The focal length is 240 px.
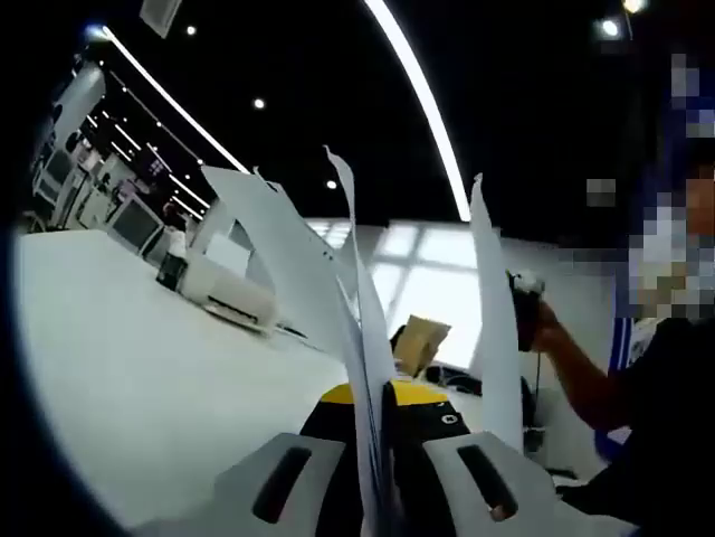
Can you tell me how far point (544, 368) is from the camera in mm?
1784

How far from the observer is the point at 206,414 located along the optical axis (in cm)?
13.9

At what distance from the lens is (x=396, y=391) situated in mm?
94

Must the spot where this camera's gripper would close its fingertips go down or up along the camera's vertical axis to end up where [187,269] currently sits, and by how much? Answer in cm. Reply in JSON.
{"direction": "up", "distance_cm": 5.3}

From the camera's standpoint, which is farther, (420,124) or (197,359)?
(420,124)

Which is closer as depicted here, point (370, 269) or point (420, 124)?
point (420, 124)

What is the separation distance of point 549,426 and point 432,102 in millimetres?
3080

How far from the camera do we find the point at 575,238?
218.6 cm

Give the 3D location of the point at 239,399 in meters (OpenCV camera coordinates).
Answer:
(-0.161, 0.151, 0.209)

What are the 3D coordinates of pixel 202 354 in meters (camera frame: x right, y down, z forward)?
(-0.267, 0.128, 0.269)

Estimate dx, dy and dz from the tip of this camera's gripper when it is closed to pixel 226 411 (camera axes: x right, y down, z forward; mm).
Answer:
(-149, 90, 43)

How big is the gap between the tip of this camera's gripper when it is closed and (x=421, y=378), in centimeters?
157.2

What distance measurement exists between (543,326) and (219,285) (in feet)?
2.802

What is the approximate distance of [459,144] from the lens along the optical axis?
2201 millimetres

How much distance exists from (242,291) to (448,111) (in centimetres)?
233.5

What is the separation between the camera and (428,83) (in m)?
1.340

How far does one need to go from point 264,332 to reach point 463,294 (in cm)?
235.6

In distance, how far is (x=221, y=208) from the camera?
461.5 cm

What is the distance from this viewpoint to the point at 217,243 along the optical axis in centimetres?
84.1

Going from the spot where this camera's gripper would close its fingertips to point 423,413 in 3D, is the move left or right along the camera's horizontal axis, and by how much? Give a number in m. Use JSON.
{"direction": "right", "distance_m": 0.019}

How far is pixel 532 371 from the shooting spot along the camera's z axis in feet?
6.019

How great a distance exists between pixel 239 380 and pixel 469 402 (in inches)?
40.65

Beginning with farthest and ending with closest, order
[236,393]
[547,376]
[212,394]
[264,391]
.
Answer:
1. [547,376]
2. [264,391]
3. [236,393]
4. [212,394]

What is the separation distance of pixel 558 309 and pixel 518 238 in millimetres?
1036

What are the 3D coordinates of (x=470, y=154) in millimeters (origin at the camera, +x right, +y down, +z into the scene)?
(1033, -1279, 2261)

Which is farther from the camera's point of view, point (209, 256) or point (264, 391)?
point (209, 256)

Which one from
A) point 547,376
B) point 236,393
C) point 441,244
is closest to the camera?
point 236,393
